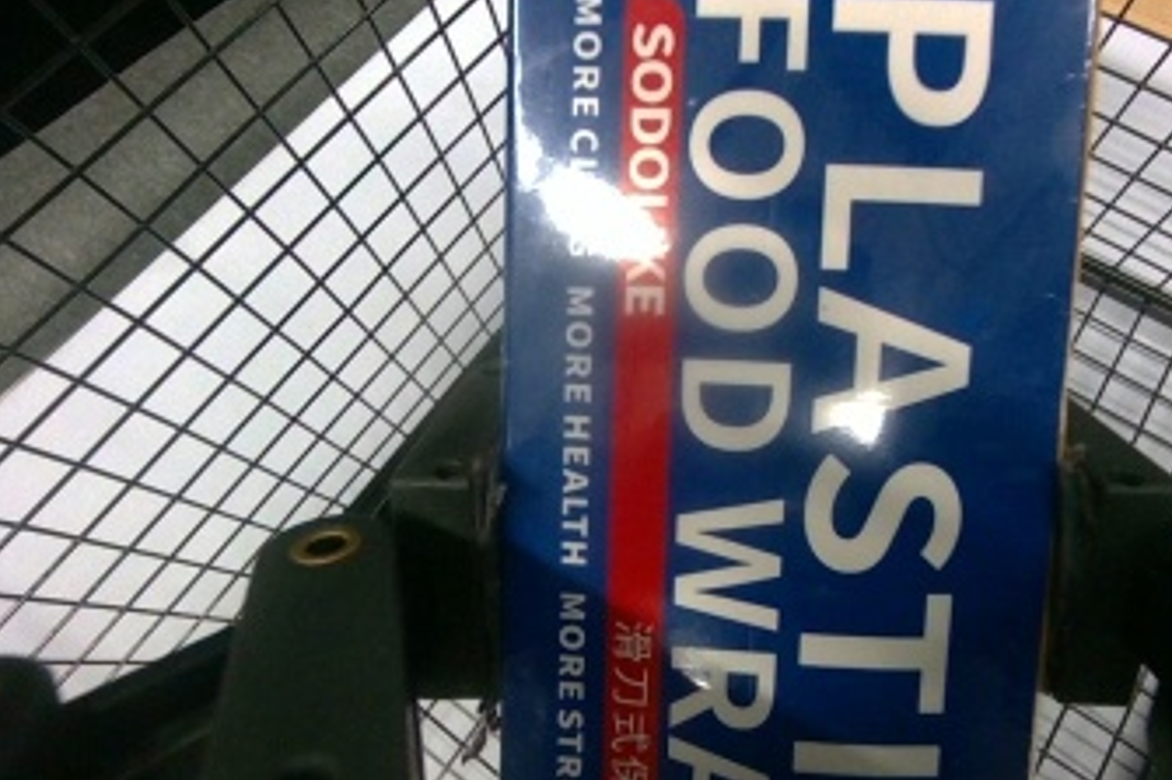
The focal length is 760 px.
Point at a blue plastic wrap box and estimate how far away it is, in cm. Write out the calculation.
Pixel: (802, 358)
Endpoints: (504, 367), (1060, 380)
Apparent size = √((1060 - 504)² + (380 - 367)²) = 556 px
Actual size ≈ 4.6 cm
Distance = focal length × actual size / apparent size = 760 × 4.6 / 556 = 6.3 cm
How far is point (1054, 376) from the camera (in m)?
0.062
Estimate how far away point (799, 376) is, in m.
0.062
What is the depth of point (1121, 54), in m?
0.258
